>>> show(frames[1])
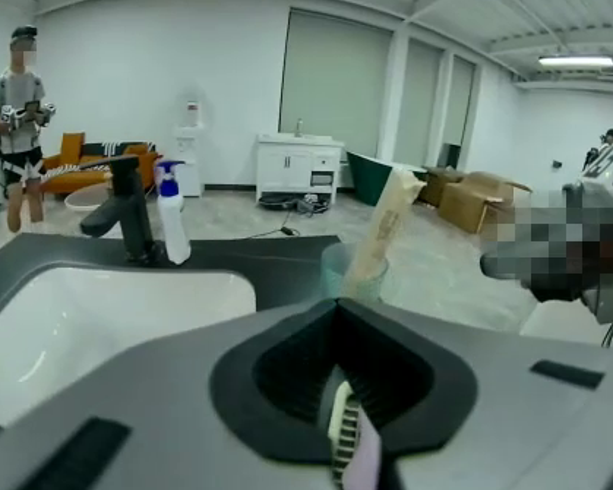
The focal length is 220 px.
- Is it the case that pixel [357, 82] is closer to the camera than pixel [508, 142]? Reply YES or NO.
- YES.
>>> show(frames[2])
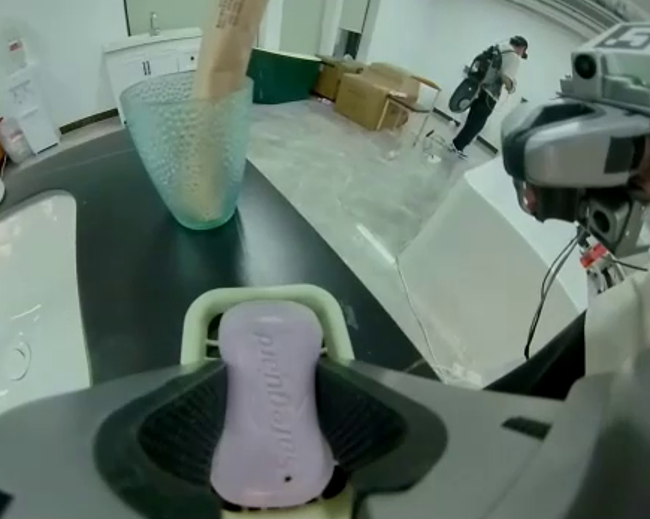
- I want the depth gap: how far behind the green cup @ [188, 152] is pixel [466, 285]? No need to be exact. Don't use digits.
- Three feet.
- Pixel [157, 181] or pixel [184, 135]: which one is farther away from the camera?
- Pixel [157, 181].
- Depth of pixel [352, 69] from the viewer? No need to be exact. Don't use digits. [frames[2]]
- Seven feet.
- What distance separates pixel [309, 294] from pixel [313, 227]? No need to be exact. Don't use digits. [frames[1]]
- Six feet.
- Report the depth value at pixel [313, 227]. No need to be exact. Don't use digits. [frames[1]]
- Seven feet.
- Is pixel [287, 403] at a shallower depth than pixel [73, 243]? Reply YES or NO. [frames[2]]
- YES.
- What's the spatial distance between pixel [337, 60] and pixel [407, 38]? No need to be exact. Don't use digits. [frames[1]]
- Four feet.
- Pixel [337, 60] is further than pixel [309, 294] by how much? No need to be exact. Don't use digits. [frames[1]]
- Six feet.
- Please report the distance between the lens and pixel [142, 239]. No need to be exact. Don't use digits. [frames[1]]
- One foot.
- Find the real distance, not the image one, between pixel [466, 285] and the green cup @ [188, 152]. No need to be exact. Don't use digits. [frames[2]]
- Four feet.
